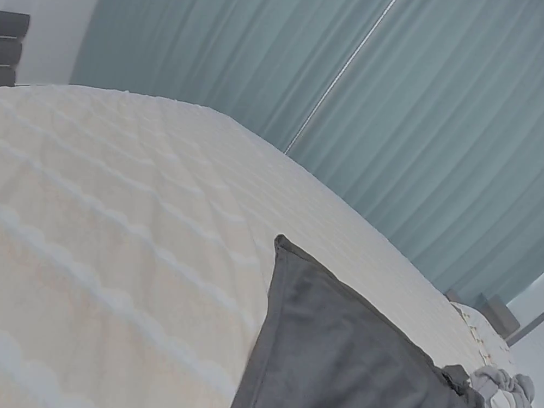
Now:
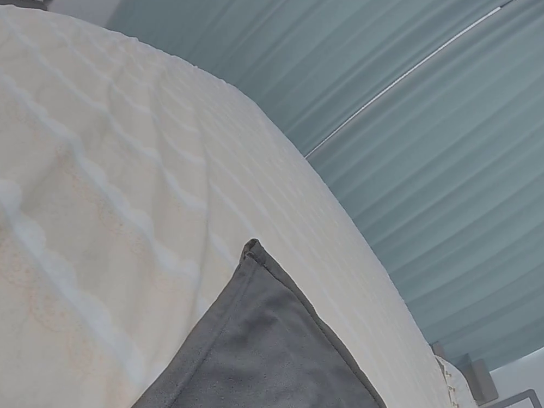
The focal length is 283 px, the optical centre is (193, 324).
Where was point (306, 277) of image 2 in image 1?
[321, 255]
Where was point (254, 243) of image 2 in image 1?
[280, 237]
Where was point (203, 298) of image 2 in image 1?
[267, 278]
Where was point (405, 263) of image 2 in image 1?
[401, 224]
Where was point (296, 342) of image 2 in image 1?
[330, 298]
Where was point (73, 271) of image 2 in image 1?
[198, 273]
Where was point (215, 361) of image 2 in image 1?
[288, 312]
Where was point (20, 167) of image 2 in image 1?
[137, 216]
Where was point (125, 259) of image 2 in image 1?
[218, 262]
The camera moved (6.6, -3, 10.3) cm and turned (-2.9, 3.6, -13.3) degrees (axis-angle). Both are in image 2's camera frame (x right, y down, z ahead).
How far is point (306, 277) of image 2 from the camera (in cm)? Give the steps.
Match in image 1: (321, 255)
Lens distortion: too large to triangulate
Depth: about 36.0 cm
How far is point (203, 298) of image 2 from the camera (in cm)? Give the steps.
Match in image 1: (267, 278)
Lens distortion: small
With the camera's turn undone = (267, 278) rotated by (2.9, -3.6, 13.3) degrees = (259, 280)
Shift in x = 259 - 203 = 56 px
Pixels from centre = 259 - 193 = 66 px
Depth = (focal length * move right - pixels from centre * move ahead) / shift = (283 * 6.6 - 66 * 10.3) / 56 = (1867.8 - 679.8) / 56 = 1188 / 56 = 21.2 cm
